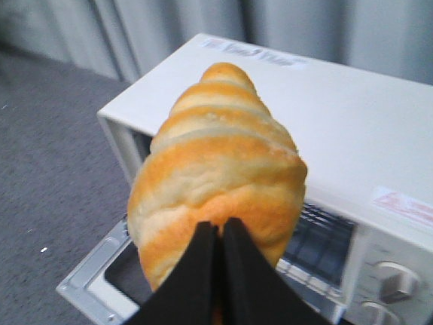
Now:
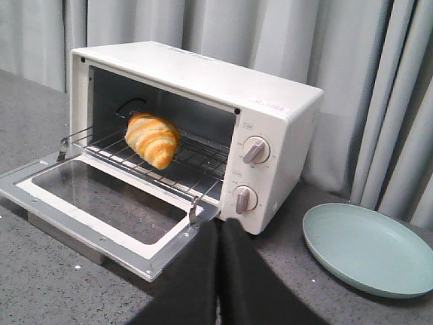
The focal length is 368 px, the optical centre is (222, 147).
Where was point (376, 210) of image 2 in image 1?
out of view
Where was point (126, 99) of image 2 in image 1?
hidden
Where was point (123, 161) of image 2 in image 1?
hidden
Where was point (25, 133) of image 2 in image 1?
[89, 172]
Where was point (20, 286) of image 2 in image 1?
out of view
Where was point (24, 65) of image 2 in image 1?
[72, 51]
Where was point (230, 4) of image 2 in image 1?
out of view
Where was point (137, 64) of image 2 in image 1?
hidden
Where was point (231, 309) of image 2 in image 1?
on the gripper
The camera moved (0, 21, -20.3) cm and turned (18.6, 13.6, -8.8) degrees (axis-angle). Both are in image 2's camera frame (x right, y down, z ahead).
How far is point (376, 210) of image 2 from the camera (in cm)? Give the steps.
Same point in image 1: out of view, so can't triangulate
Estimated depth: about 71.4 cm
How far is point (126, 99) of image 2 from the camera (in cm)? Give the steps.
Same point in image 1: hidden, so can't triangulate
Estimated depth: about 67.4 cm
